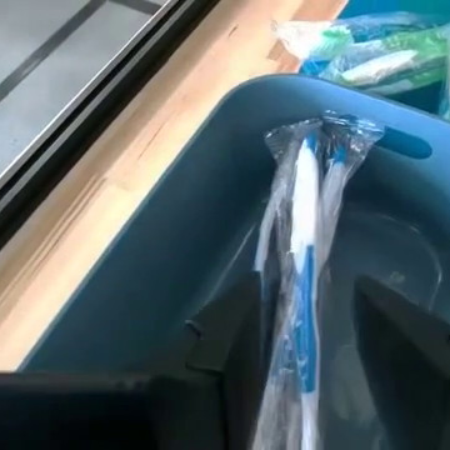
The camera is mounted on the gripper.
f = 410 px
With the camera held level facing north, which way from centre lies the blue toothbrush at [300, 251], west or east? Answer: East
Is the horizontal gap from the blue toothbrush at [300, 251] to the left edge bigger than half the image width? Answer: Yes
